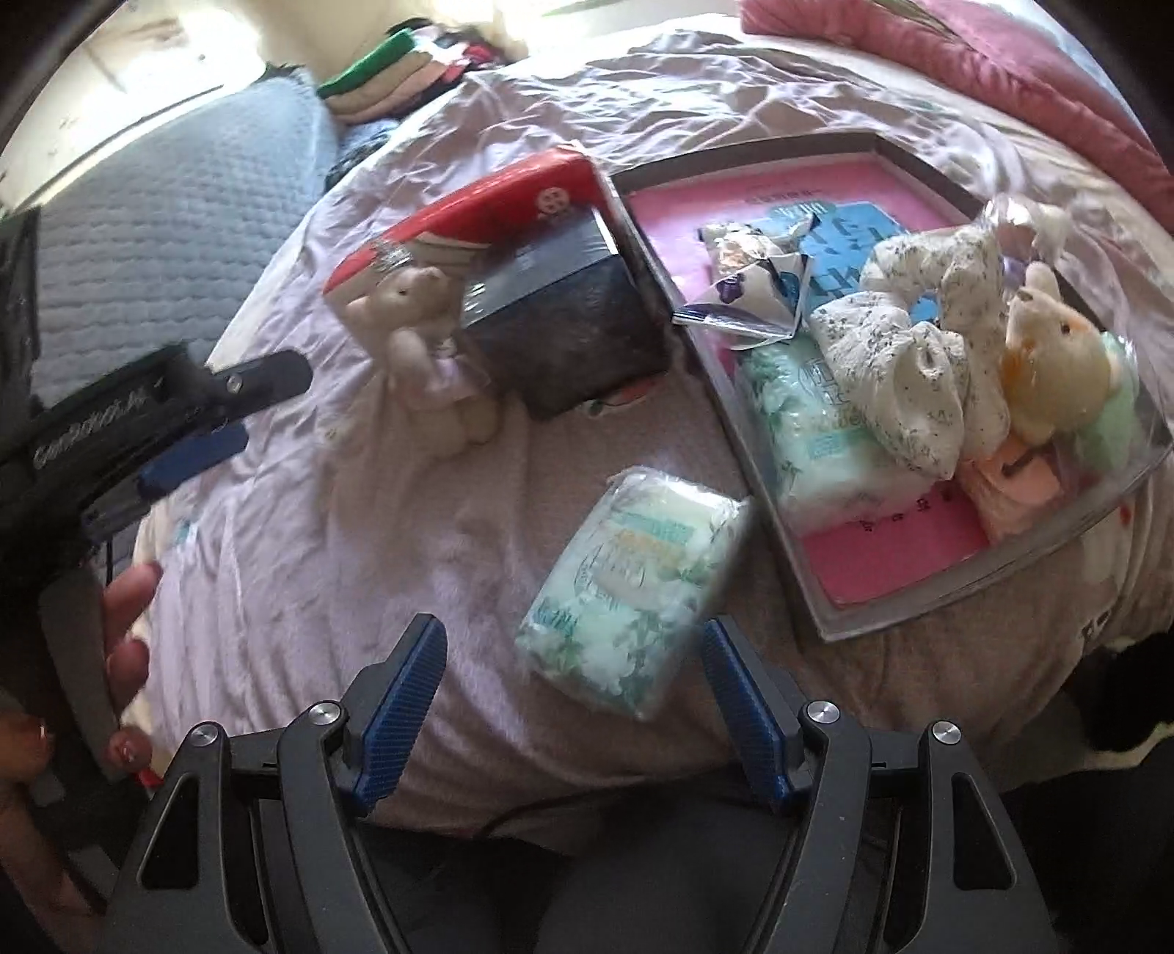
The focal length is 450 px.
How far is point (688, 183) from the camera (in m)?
0.251
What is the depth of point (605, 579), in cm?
13.9
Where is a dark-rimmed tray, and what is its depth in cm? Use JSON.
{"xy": [843, 624], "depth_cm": 10.6}
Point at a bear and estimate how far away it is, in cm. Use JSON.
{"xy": [426, 346], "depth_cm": 19.3}
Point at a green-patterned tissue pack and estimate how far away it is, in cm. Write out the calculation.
Location: (630, 595)
Opposite edges: (572, 698), (687, 481)
Span in pixels = √((687 − 572)² + (698 − 481)²) = 246 px
Real span ≈ 7.8 cm
Distance from the camera = focal length × real span ÷ span in pixels = 450 × 7.8 ÷ 246 = 14.3 cm
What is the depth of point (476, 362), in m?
0.197
